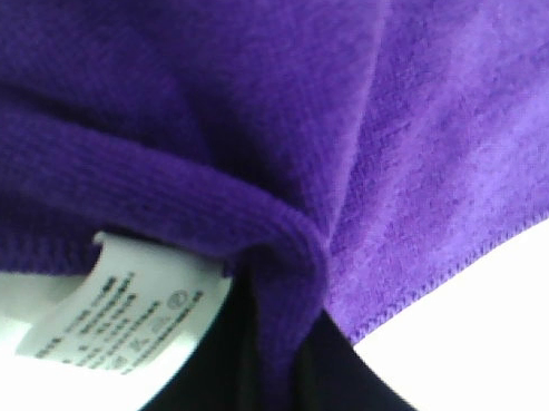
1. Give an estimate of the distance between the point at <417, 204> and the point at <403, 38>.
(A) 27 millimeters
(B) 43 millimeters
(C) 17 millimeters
B
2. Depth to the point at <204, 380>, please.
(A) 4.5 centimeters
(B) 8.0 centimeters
B
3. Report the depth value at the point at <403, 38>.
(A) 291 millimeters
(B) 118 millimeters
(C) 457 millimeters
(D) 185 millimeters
B
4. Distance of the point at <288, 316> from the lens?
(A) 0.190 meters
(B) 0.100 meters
B
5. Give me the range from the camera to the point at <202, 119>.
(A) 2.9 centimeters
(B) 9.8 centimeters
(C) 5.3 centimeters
B
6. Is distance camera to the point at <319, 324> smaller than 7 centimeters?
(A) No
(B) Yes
A
